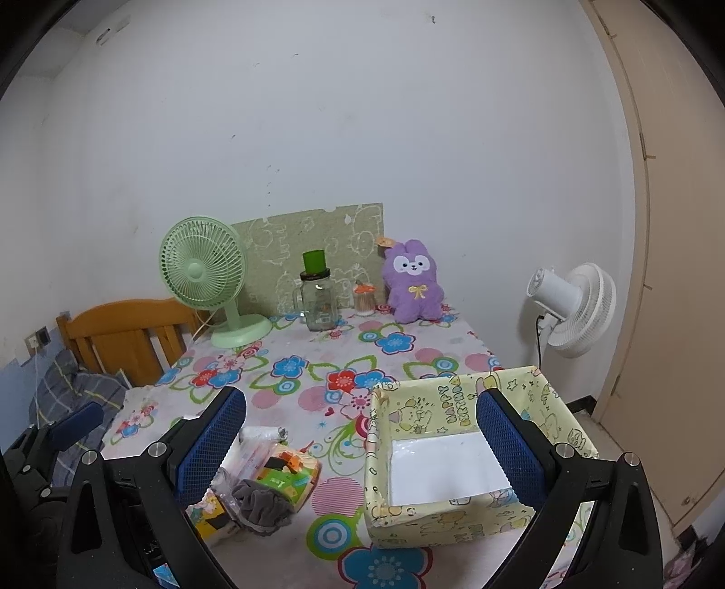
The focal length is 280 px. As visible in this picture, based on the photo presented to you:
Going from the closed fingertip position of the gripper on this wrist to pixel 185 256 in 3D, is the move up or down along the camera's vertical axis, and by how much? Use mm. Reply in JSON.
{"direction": "up", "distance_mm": 151}

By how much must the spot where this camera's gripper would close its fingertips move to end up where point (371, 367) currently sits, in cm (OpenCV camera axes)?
(2.0, 6.6, 37.4)

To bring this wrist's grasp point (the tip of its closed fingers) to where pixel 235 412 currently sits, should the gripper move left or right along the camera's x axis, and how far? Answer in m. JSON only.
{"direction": "left", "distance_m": 0.050}

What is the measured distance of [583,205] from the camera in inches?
27.28

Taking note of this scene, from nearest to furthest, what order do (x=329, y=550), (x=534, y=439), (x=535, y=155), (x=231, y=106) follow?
(x=534, y=439) < (x=329, y=550) < (x=231, y=106) < (x=535, y=155)

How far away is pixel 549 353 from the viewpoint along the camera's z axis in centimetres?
89.6

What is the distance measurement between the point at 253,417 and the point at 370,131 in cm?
70.9

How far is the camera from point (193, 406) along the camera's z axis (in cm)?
42.0

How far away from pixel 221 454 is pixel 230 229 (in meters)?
0.538

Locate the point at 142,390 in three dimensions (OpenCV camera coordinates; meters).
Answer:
(-0.629, 0.229, 0.602)

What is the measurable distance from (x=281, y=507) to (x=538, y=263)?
929mm

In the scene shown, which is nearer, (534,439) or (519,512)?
(534,439)

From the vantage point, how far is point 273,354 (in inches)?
22.86

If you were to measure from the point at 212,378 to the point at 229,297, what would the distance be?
0.185m

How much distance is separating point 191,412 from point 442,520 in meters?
0.435

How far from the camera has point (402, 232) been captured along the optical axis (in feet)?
2.404

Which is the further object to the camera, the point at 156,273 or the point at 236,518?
the point at 156,273

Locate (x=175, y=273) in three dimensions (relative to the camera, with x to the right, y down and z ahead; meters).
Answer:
(-0.408, -0.082, 0.515)

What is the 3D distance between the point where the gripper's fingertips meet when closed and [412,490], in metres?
0.202

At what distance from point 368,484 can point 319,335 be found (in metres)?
0.488

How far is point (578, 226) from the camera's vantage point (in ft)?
2.364

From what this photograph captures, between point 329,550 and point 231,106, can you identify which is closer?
point 329,550

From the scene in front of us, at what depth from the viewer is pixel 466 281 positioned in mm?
786

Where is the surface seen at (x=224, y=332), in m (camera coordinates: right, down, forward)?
(-0.354, 0.056, 0.667)

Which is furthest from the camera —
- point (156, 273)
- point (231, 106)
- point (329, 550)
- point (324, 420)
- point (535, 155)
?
point (156, 273)

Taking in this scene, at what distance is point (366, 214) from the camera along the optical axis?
71.4 cm

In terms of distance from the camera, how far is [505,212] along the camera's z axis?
0.712 meters
